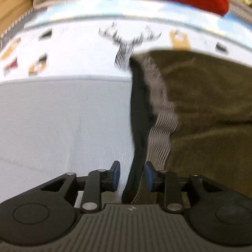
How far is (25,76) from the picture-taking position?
0.974 ft

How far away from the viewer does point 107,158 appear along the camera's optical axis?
0.221 meters

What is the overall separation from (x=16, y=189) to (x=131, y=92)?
29.0cm

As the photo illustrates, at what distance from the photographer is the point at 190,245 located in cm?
3.4

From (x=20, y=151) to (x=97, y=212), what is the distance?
9.91 inches

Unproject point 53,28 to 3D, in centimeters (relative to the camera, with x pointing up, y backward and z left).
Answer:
(36.5, -39.8, 27.8)

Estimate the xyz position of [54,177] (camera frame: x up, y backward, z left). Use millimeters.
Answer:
(-84, -206, 119)

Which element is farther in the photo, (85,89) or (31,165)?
(85,89)

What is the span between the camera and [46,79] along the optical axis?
288 mm

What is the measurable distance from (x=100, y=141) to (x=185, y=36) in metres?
0.413

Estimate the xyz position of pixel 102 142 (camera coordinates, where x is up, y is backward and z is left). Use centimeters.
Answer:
(-2.7, -23.1, 3.9)

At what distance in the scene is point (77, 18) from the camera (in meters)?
0.417

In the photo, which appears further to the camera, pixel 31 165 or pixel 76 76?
pixel 76 76

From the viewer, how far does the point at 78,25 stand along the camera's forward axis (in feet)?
1.283

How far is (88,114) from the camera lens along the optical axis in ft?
0.824

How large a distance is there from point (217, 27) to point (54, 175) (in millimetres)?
761

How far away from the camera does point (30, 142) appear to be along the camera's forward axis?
22.9 centimetres

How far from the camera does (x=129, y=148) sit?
0.227 m

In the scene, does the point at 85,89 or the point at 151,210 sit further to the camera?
the point at 85,89

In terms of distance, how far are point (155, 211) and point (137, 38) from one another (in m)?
0.411

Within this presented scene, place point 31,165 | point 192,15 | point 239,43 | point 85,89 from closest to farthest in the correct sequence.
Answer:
point 31,165, point 85,89, point 239,43, point 192,15

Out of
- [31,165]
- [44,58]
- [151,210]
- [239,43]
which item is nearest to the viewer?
[151,210]

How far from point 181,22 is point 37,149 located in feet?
1.946
